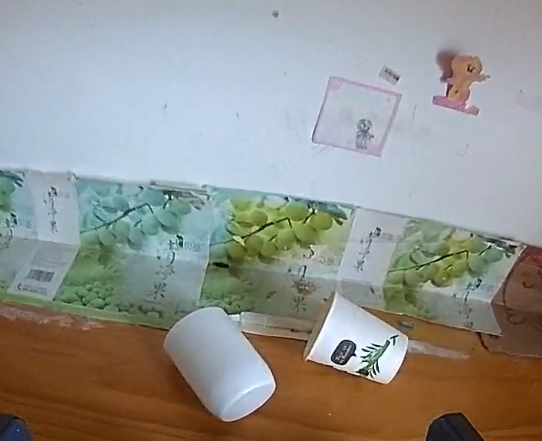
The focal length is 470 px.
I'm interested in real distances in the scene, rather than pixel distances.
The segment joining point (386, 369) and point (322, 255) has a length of 164 mm.
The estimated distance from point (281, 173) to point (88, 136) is 204 mm.
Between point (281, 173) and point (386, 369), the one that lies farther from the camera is point (281, 173).
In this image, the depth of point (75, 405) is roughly 362 mm.
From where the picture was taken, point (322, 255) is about 535 mm away.
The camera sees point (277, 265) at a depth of 547 mm.
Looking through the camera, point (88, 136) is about 459 mm away.
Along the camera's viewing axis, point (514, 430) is 410 mm out.
